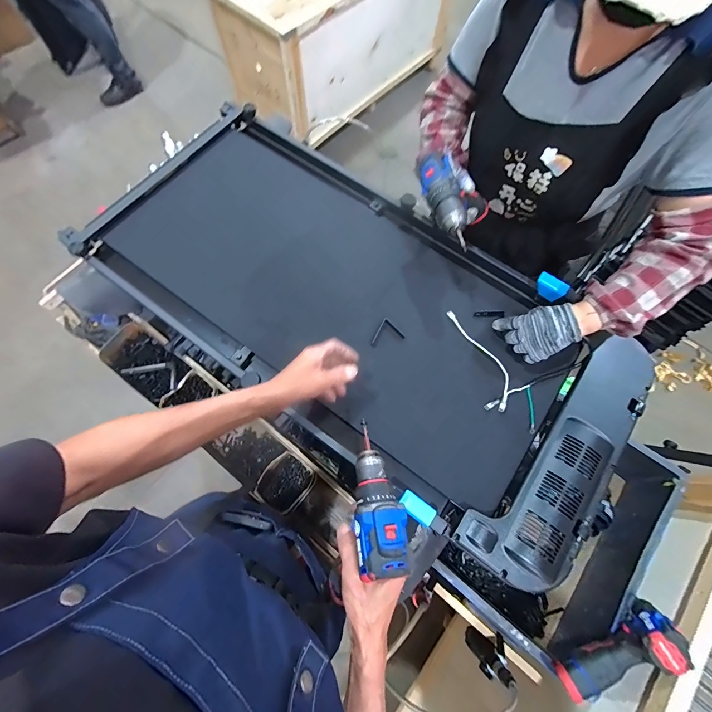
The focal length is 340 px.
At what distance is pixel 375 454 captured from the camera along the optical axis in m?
0.43

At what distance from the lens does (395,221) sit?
0.72m

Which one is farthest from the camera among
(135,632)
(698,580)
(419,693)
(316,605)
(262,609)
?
(419,693)

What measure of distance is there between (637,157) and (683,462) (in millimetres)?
821

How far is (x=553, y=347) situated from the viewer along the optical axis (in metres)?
0.55

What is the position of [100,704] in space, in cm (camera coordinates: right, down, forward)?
(-14.0, 19.1, 18.4)

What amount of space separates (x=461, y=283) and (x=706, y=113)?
379mm

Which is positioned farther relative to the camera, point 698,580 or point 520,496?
point 698,580

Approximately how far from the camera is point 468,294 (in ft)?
2.13

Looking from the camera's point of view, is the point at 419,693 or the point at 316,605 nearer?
the point at 316,605

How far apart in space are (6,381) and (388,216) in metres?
1.85

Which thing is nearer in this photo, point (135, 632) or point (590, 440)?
point (135, 632)

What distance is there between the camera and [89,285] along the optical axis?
2.231 feet

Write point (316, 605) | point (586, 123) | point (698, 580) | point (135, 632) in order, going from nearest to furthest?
1. point (135, 632)
2. point (316, 605)
3. point (586, 123)
4. point (698, 580)

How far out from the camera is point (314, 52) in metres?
1.47

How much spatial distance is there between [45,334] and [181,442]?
1626 mm

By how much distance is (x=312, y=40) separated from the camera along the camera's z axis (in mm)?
1431

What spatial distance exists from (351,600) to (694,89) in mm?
761

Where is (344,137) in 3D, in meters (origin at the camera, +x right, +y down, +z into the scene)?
(-0.069, -1.269, 1.956)

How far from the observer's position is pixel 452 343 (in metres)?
0.62

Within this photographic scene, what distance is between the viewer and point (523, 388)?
595 millimetres

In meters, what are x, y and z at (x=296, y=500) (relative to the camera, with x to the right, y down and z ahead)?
(-0.134, 0.326, 0.764)

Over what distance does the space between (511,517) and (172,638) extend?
0.46 metres
